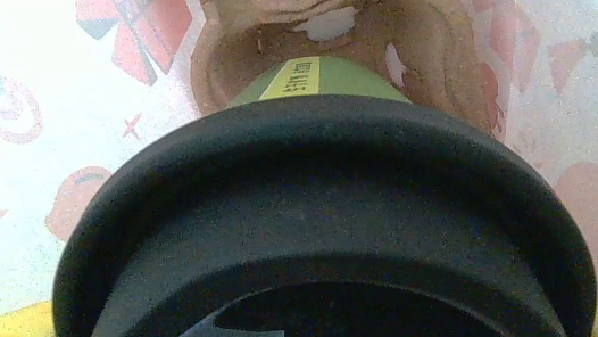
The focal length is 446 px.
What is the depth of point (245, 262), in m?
0.049
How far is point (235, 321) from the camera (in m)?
0.064
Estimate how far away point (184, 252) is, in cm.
5.4
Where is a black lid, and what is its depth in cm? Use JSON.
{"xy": [324, 205], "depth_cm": 5.3}
